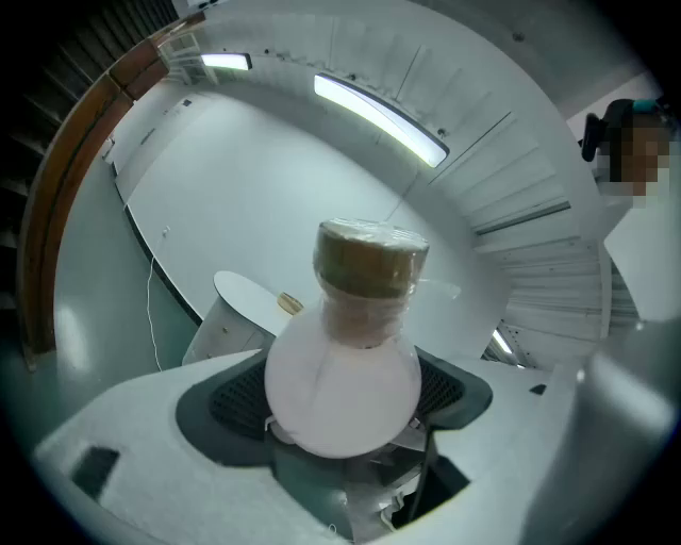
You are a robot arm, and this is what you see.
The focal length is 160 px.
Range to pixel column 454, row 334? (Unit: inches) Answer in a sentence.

Seen from the camera, pixel column 454, row 334 lies at a depth of 58.4 in.

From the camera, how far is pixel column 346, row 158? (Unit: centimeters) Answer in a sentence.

Along the camera's viewing axis, pixel column 346, row 158 is 143.3 cm out.

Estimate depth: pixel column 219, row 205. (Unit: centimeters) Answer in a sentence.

The camera is separated from pixel column 219, row 205 by 127.5 cm.

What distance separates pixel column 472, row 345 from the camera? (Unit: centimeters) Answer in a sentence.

From the viewpoint of this photo, pixel column 472, row 345 is 150.2 cm away.

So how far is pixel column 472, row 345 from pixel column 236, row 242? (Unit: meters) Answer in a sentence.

A string stretched from pixel column 472, row 345 to pixel column 236, row 242 would measure 2.769 m.

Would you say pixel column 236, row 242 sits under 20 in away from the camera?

Nope.

